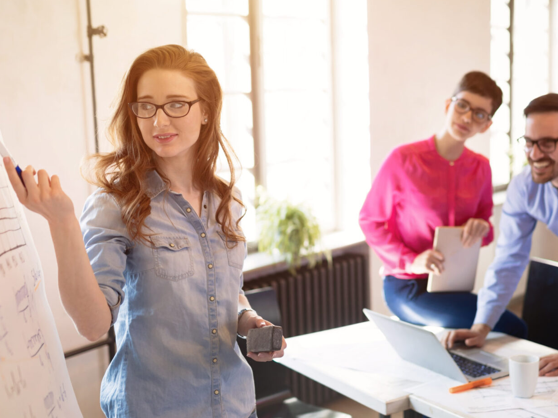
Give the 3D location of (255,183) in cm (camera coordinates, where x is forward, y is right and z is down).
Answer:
(423, -13, -14)

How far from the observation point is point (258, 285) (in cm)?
374

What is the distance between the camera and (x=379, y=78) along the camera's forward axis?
4.45 metres

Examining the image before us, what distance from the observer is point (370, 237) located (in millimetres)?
3199

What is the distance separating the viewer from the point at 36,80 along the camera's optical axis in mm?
2923

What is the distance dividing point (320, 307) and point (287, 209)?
637mm

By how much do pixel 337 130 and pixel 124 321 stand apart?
10.4ft

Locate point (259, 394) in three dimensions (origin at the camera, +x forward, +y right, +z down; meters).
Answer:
(3.05, -0.08, 0.73)

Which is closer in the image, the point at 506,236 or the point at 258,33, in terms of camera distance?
the point at 506,236

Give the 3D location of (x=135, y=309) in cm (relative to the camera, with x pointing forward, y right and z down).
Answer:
(160, -29, 20)

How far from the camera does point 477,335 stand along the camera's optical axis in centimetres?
255

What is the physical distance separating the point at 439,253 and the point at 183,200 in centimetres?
141

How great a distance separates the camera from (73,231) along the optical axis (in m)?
1.35

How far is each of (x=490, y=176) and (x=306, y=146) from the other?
62.1 inches

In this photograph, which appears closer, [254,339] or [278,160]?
[254,339]

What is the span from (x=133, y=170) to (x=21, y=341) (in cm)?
43

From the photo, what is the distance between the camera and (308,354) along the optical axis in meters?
2.56

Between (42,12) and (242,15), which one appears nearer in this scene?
(42,12)

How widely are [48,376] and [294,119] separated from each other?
122 inches

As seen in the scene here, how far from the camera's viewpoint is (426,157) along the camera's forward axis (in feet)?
10.1

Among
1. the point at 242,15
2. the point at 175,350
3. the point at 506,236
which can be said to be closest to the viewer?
the point at 175,350

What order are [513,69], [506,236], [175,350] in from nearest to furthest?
[175,350]
[506,236]
[513,69]

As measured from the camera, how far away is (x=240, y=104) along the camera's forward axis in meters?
4.13
